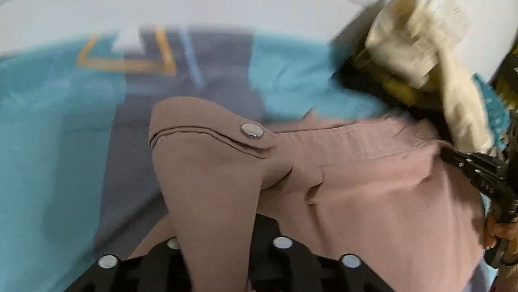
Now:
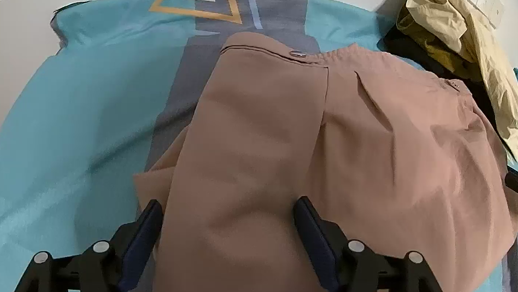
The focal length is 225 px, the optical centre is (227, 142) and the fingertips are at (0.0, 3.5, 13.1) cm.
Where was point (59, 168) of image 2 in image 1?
[22, 279]
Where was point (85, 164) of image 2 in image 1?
[48, 276]
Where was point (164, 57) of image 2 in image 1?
[94, 128]
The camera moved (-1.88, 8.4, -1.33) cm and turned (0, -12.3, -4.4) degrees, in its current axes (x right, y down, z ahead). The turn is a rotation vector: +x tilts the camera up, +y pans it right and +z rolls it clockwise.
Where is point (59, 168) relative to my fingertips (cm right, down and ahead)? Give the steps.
In image 1: (22, 279)
Lens distortion: too large to triangulate
Estimated depth ≈ 14.7 cm
Right of the camera ≈ -13.9 cm
Down from the camera ≈ 2.1 cm
Offset = (right, down, depth) - fingertips = (-13.9, 2.1, 14.7) - (0.0, 3.5, 13.1) = (-13.9, -1.4, 1.6) cm
If I closed now, would that point be between the fingertips? no
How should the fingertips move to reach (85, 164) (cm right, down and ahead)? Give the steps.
In image 1: (48, 276)
Lens distortion: too large to triangulate
Estimated depth ≈ 15.2 cm
Right of the camera ≈ -11.3 cm
Down from the camera ≈ 1.7 cm
Offset = (right, down, depth) - fingertips = (-11.3, 1.7, 15.2) - (0.0, 3.5, 13.1) = (-11.3, -1.8, 2.1) cm
If I closed now, would that point be between the fingertips? no
